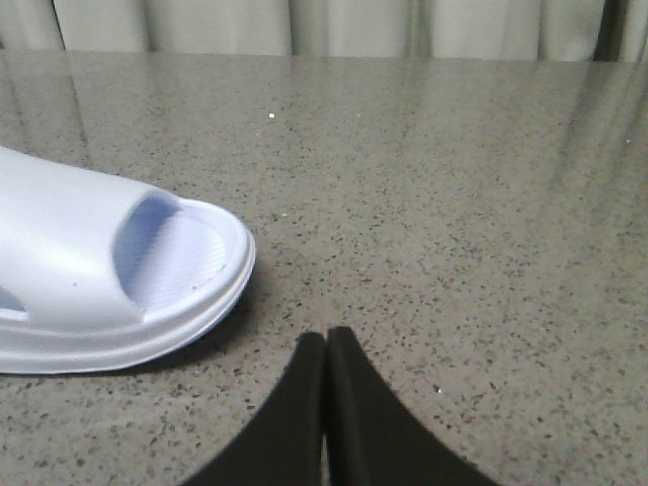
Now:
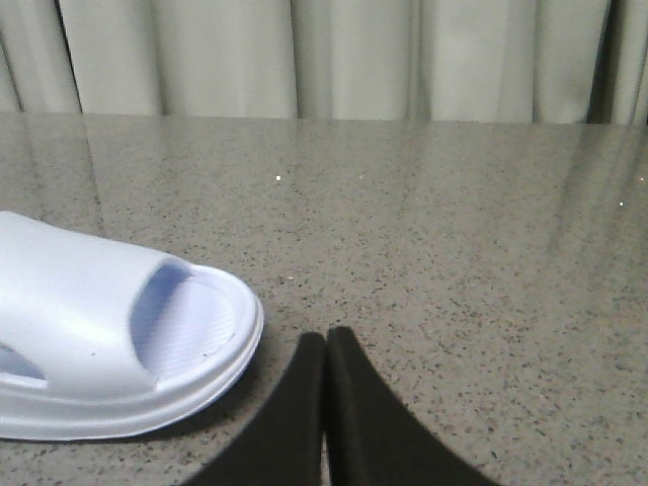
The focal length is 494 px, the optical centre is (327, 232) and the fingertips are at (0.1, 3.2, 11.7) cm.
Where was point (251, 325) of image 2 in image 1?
[242, 259]
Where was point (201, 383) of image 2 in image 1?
[191, 315]
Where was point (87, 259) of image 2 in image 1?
[67, 189]
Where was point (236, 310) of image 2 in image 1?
[226, 244]
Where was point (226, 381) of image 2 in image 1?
[216, 313]
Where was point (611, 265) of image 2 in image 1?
[616, 201]
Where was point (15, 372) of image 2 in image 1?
out of view
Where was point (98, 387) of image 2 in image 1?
[82, 319]
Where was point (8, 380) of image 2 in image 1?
out of view
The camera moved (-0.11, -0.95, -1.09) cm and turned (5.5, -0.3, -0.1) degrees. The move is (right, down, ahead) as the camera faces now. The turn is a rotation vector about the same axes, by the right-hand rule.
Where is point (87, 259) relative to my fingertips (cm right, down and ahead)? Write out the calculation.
Match in image 1: (67, 189)
Lens distortion: small
With the camera's turn undone = (67, 189) rotated by (-5.5, 0.3, 0.1) degrees = (71, 236)
Parallax in y = 236 - 259 = -23 px
Pixels from centre = 236 - 232 = 4 px
Depth = (focal length × move down - pixels from centre × move ahead) / parallax = (494 × (-0.95) - 4 × (-1.09)) / (-23) = (-469.3 - (-4.36)) / (-23) = -464.94 / (-23) = 20.2 cm
Right of the camera = (x - centre x) × depth / focal length = (87 - 327) × 20.2 / 494 = -9.8 cm
Down from the camera = (y - centre y) × depth / focal length = (259 - 232) × 20.2 / 494 = 1.1 cm
Offset = (right, down, depth) - fingertips = (-9.8, 1.1, 20.2) - (0.1, 3.2, 11.7) = (-9.9, -2.1, 8.5) cm
Between the fingers? no
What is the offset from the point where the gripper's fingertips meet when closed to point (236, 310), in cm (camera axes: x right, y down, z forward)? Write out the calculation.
Match in image 1: (226, 244)
Lens distortion: small
With the camera's turn undone = (226, 244) rotated by (-5.5, 0.3, 0.1) degrees = (228, 291)
Parallax in y = 291 - 310 = -19 px
Pixels from centre = 291 - 232 = 59 px
Depth = (focal length × move down - pixels from centre × move ahead) / parallax = (494 × (-0.95) - 59 × (-1.09)) / (-19) = (-469.3 - (-64.31)) / (-19) = -404.99 / (-19) = 21.3 cm
Right of the camera = (x - centre x) × depth / focal length = (236 - 327) × 21.3 / 494 = -3.9 cm
Down from the camera = (y - centre y) × depth / focal length = (310 - 232) × 21.3 / 494 = 3.4 cm
Offset = (right, down, depth) - fingertips = (-3.9, 3.4, 21.3) - (0.1, 3.2, 11.7) = (-4.0, 0.2, 9.6) cm
Between the fingers? no
